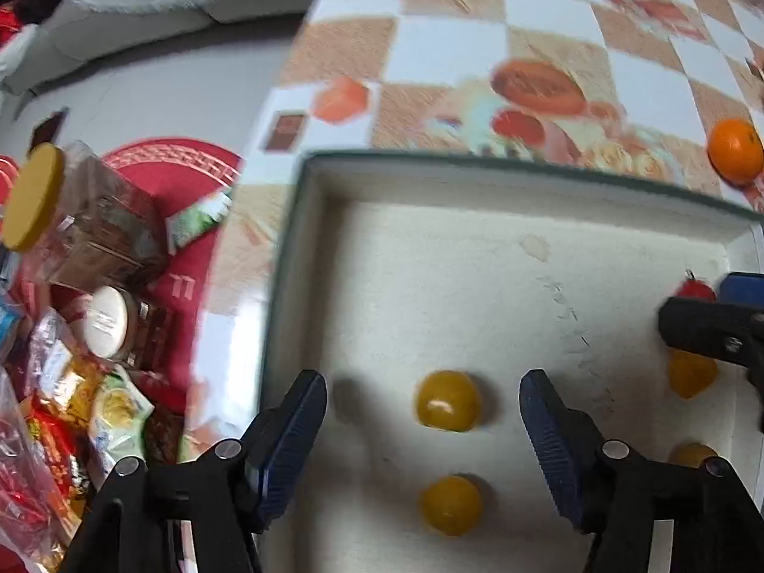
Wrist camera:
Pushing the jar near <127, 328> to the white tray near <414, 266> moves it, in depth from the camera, closer
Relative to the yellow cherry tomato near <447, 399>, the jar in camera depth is farther.
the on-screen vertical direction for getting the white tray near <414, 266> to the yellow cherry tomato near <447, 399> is down
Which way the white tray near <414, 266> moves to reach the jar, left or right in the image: left.
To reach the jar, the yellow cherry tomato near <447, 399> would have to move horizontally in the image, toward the left.
